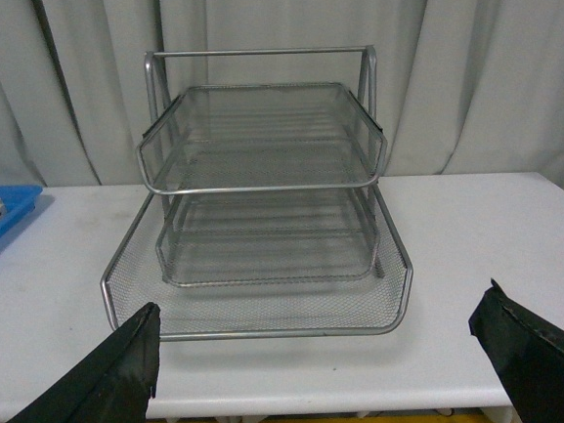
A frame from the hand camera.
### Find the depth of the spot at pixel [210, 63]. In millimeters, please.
639mm

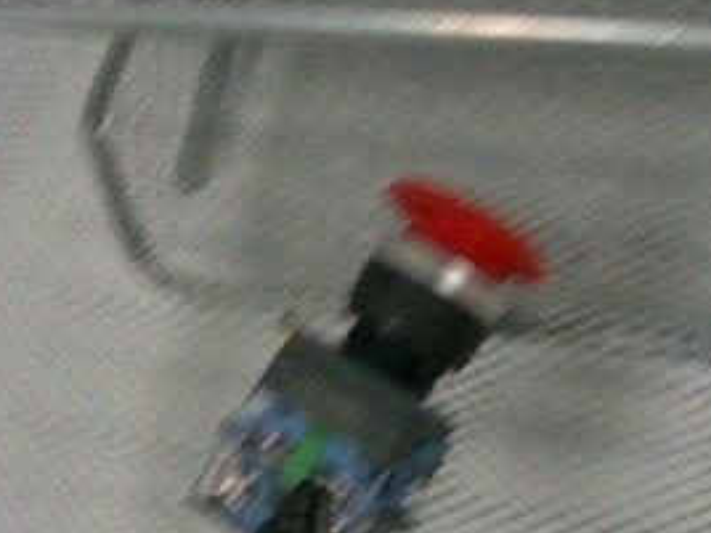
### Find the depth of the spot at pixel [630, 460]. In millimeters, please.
304mm

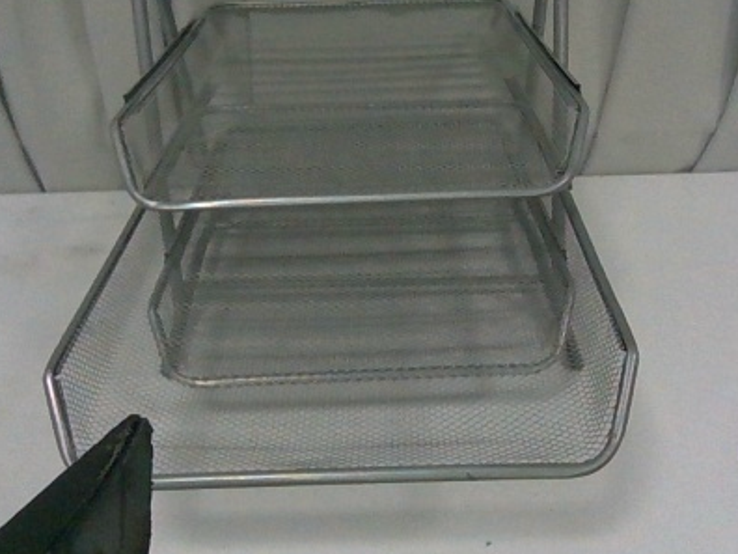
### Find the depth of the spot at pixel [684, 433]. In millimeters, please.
468mm

